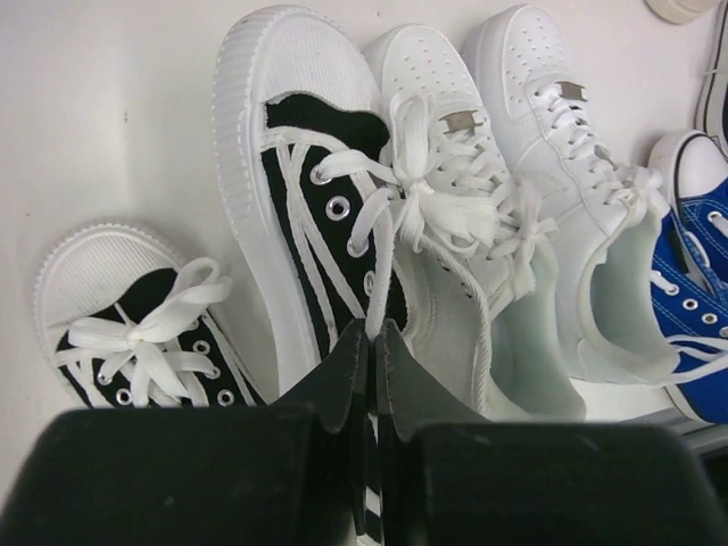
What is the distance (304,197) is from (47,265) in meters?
0.16

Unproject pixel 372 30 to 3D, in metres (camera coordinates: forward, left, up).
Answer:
(0.336, -0.002, 0.185)

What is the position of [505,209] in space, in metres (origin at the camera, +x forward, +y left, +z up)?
(0.251, -0.077, 0.036)

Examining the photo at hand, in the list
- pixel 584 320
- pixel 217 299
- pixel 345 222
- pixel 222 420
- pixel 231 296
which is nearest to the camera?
pixel 222 420

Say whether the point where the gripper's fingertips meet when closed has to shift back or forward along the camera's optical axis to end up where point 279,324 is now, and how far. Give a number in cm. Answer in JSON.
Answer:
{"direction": "forward", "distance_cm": 1.9}

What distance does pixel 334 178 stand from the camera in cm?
16.3

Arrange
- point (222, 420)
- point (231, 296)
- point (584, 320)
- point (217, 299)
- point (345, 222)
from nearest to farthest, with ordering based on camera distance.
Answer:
point (222, 420) < point (345, 222) < point (217, 299) < point (584, 320) < point (231, 296)

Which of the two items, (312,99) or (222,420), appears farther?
(312,99)

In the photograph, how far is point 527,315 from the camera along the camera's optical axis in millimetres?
270

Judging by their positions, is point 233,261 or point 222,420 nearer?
point 222,420

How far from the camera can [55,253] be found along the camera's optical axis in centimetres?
23.2

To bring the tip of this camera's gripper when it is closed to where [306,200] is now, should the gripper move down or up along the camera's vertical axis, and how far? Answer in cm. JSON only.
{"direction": "up", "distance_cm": 4.6}

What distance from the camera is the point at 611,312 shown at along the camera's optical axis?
1.008 feet

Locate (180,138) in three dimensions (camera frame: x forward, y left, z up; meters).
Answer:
(0.290, 0.124, 0.089)

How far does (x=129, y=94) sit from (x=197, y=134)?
0.05 metres

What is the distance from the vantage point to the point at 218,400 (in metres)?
0.22

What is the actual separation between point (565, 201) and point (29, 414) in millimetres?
348

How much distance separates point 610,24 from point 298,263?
421 mm

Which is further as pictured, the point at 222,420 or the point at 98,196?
the point at 98,196

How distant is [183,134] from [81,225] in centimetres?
8.5

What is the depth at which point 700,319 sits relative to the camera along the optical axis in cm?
34.8

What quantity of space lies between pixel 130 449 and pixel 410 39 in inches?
12.20

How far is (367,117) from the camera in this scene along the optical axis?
196mm

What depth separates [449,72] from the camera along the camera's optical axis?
11.42 inches

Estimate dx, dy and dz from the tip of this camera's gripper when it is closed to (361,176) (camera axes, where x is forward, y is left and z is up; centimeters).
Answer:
(1.5, 0.4, 5.5)

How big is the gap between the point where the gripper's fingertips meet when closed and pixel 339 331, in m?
0.02

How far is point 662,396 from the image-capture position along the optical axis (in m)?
0.41
